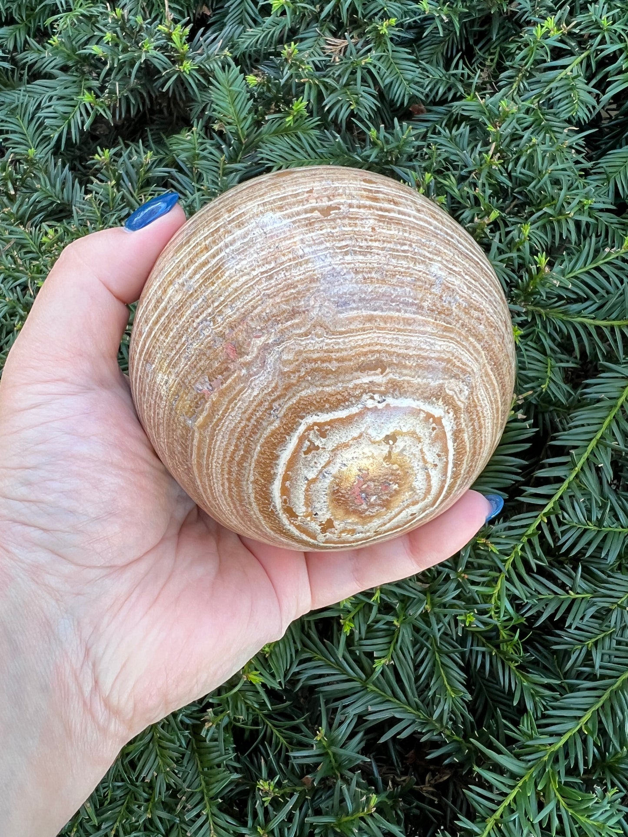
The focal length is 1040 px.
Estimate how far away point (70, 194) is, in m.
0.374
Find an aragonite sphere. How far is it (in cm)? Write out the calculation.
Pixel: (324, 356)
Opposite edges: (170, 243), (478, 474)
Apparent size = sqrt((478 - 170)^2 + (474 - 243)^2) = 385 px
Physical size ≈ 9.8 cm
Distance = focal length * physical size / apparent size = 1040 * 9.8 / 385 = 26.5 cm
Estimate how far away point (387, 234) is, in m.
0.264
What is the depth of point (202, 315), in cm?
26.4
